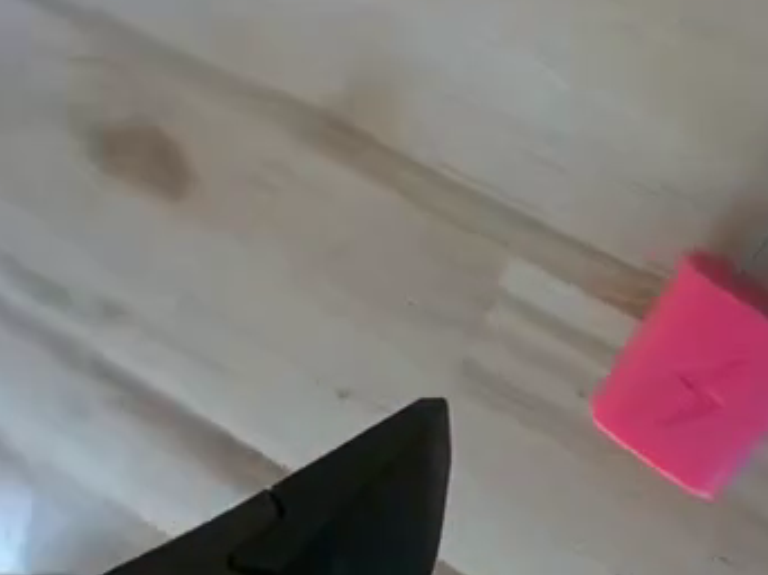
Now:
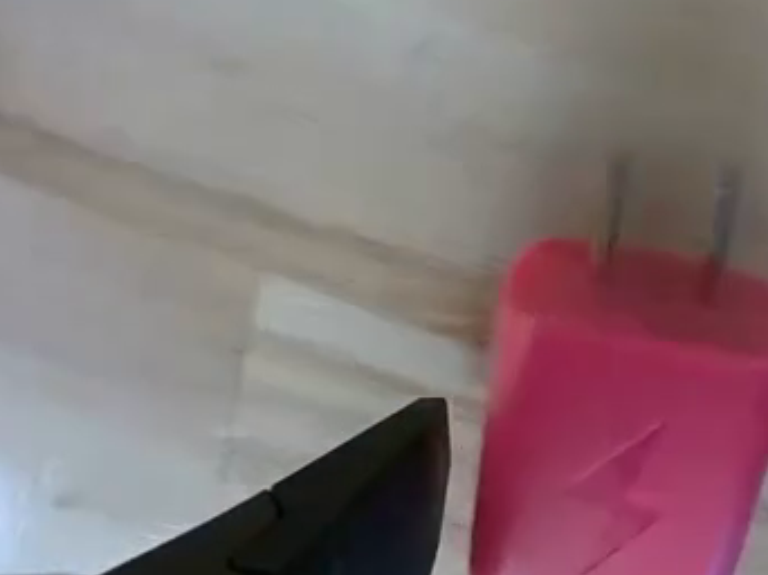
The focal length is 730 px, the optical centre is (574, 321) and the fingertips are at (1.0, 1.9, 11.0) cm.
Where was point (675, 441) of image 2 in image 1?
[747, 371]
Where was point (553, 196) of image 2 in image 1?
[712, 237]
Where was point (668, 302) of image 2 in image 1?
[763, 306]
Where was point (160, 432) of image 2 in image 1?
[419, 352]
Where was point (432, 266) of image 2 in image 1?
[624, 266]
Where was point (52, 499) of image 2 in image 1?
[332, 390]
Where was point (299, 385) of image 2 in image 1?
[521, 330]
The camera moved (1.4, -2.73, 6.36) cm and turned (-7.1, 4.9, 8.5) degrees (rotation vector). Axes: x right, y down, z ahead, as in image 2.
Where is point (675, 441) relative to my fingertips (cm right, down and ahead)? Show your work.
Same point in image 1: (747, 371)
Lens distortion: small
Without the rotation = (747, 371) rotated by (7.1, -4.9, -8.5) degrees = (681, 259)
Parallax in y = 259 - 441 = -182 px
Pixels from centre = 259 - 321 = -62 px
Depth = (focal length * move down - pixels from centre * move ahead) / parallax = (730 * (-2.73) - (-62) * 6.36) / (-182) = (-1992.9 - (-394.32)) / (-182) = -1598.58 / (-182) = 8.8 cm
Right of the camera = (x - centre x) * depth / focal length = (675 - 574) * 8.8 / 730 = 1.2 cm
Down from the camera = (y - centre y) * depth / focal length = (441 - 321) * 8.8 / 730 = 1.4 cm
Offset = (right, down, depth) - fingertips = (1.2, 1.4, 8.8) - (1.0, 1.9, 11.0) = (0.2, -0.5, -2.2) cm
Would the fingertips close on that exact spot? maybe
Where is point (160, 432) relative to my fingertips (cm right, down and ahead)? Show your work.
Same point in image 1: (419, 352)
Lens distortion: small
Without the rotation = (419, 352) rotated by (7.1, -4.9, -8.5) degrees = (352, 289)
Parallax in x = 352 - 160 = 192 px
Pixels from centre = 352 - 574 = -222 px
Depth = (focal length * move right - pixels from centre * move ahead) / parallax = (730 * 1.4 - (-222) * 6.36) / 192 = (1022 - (-1411.92)) / 192 = 2433.92 / 192 = 12.7 cm
Right of the camera = (x - centre x) * depth / focal length = (160 - 574) * 12.7 / 730 = -7.2 cm
Down from the camera = (y - centre y) * depth / focal length = (432 - 321) * 12.7 / 730 = 1.9 cm
Offset = (right, down, depth) - fingertips = (-7.2, 1.9, 12.7) - (1.0, 1.9, 11.0) = (-8.2, 0.0, 1.7) cm
Would the fingertips close on that exact spot? no
